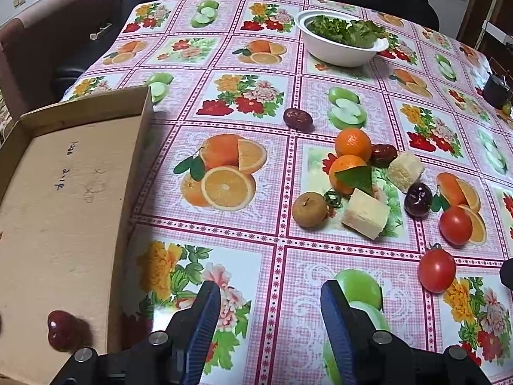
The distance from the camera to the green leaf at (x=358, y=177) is 0.201 m.
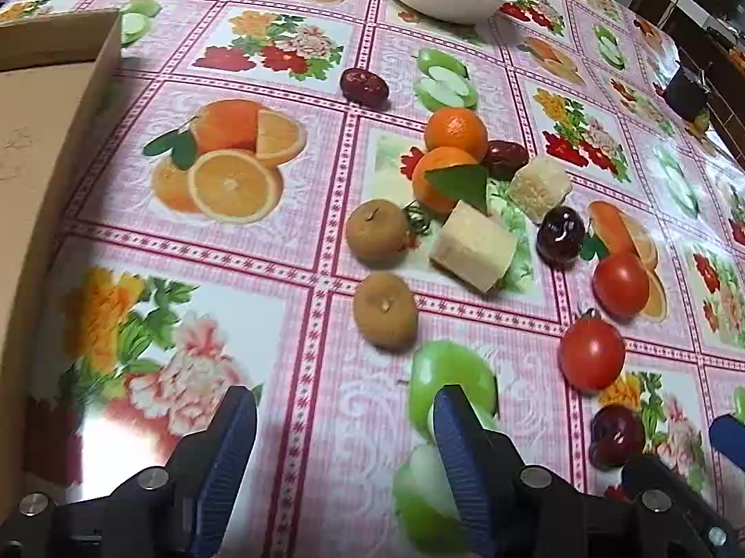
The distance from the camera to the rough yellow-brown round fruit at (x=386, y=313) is 0.159 m.
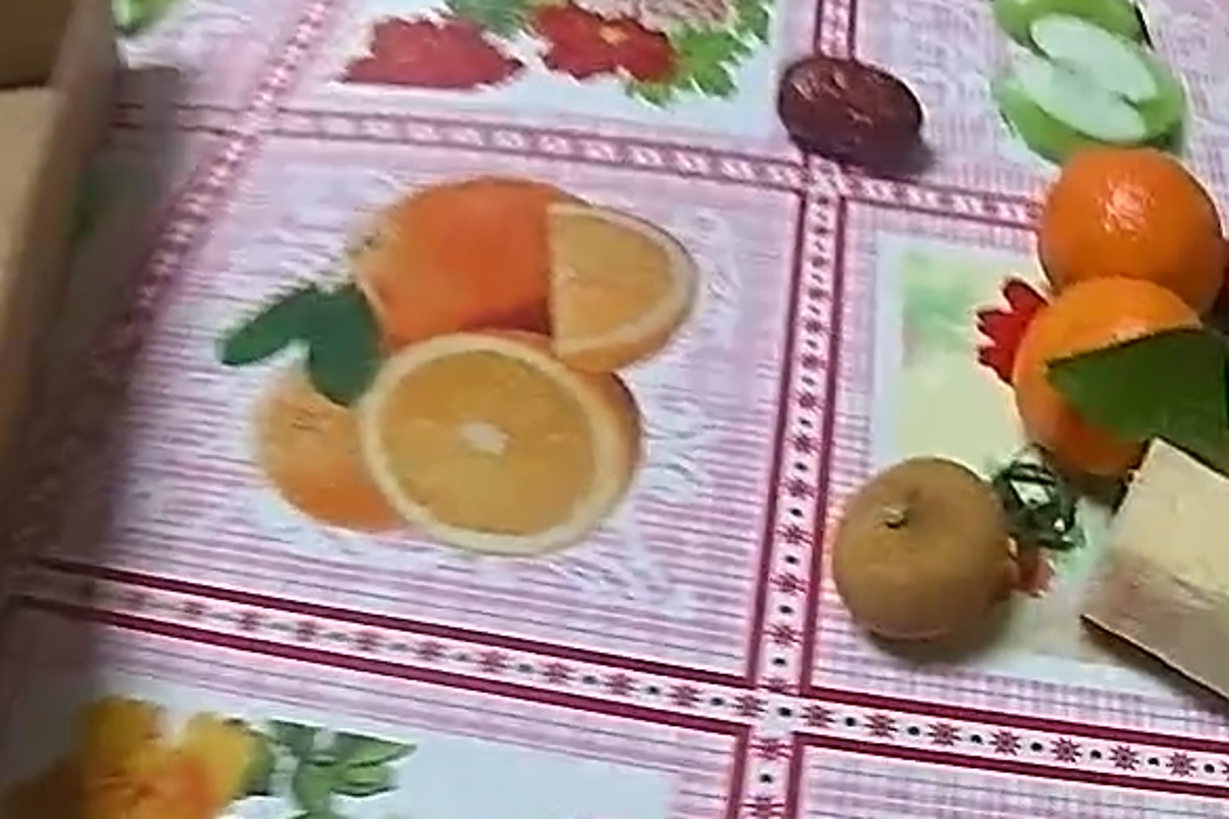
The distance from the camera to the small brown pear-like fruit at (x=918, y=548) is 0.180 m.
